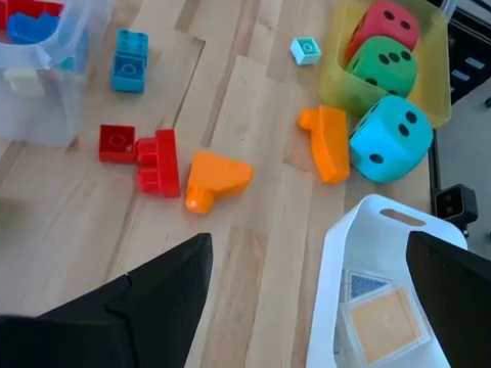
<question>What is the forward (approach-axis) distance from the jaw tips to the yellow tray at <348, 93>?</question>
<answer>36.1 cm</answer>
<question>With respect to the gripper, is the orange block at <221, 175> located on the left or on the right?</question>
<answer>left</answer>
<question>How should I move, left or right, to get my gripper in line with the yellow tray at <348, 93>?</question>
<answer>right</answer>
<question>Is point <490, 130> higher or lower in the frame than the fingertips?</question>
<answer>higher</answer>
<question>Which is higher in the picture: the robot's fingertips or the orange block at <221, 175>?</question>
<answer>the orange block at <221, 175></answer>
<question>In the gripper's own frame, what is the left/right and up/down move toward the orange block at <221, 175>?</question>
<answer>left 7.3 cm; down 4.8 cm</answer>
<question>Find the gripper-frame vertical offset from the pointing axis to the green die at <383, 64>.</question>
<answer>up 5.8 cm</answer>
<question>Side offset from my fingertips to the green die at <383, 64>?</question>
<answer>right 11.7 cm</answer>
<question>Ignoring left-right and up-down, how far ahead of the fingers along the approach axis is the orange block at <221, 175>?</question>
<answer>22.4 cm</answer>
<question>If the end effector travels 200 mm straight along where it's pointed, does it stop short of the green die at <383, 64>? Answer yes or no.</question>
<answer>yes</answer>
